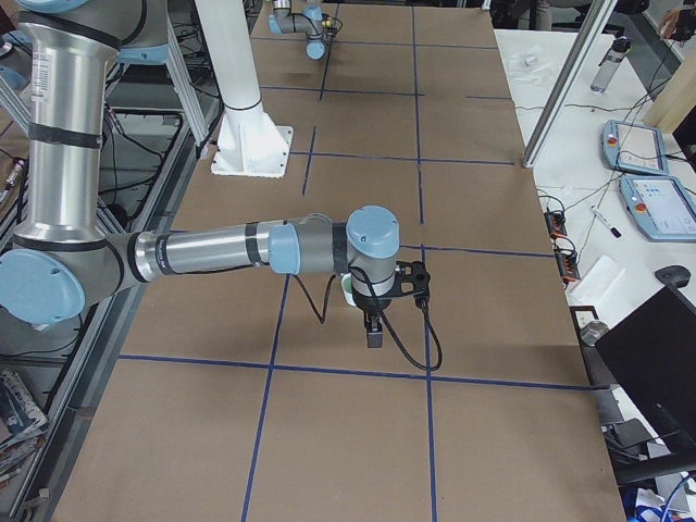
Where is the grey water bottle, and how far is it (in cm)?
(606, 72), 180.0 cm
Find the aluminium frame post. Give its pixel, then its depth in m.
(595, 20), 1.022 m
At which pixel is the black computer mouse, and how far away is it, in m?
(674, 274), 1.272 m
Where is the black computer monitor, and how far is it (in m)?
(655, 348), 0.816 m
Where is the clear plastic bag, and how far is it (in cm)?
(530, 67), 194.8 cm
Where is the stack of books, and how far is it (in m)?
(23, 423), 1.518 m
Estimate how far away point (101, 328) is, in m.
1.907
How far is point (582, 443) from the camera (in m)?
0.919
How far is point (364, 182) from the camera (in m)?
1.397
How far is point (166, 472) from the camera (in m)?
0.887
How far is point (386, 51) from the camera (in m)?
1.884
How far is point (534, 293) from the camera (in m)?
1.147
